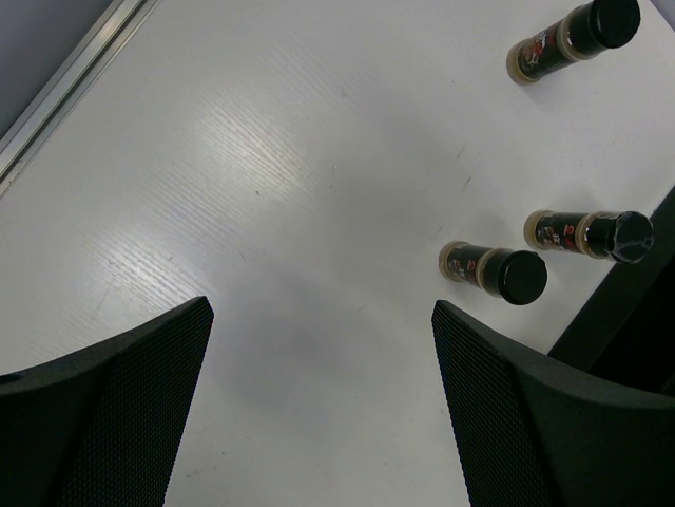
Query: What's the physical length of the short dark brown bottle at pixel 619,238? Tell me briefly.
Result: 10.6 centimeters end to end.
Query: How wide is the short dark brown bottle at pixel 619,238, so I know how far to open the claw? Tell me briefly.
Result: About 3.5 centimeters across.
